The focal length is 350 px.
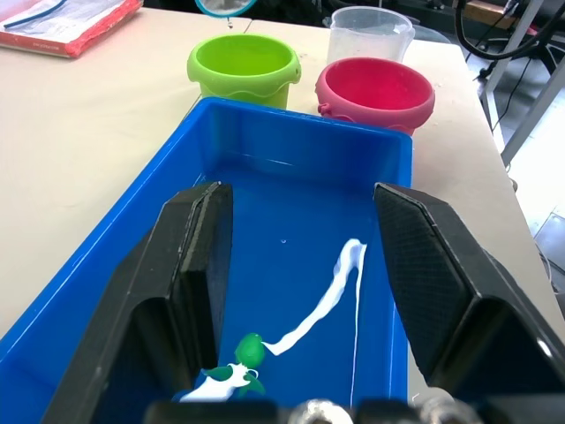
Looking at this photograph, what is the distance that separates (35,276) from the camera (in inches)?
10.23

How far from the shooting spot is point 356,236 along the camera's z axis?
0.291 m

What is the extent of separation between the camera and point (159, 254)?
61 millimetres

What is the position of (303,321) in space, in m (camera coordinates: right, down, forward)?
(0.015, 0.073, 0.234)

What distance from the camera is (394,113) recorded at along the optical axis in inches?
12.04

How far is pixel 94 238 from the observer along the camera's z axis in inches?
8.00

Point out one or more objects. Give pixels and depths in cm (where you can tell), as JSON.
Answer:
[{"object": "cup", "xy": [370, 34]}, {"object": "pink bucket", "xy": [376, 93], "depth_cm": 38.5}]

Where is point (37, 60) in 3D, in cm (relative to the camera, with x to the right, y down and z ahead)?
(-38.7, -24.2, 54.5)

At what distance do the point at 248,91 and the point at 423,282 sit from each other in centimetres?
29.0

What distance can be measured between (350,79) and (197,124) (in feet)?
0.590

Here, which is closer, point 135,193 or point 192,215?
point 192,215

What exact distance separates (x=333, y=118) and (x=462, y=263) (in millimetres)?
275

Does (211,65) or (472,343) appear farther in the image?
(211,65)

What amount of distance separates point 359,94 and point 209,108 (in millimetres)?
172

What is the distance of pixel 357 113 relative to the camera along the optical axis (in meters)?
0.307

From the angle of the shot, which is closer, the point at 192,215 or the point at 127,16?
the point at 192,215

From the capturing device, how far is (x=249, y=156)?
336 mm

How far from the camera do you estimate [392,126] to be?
1.002 ft
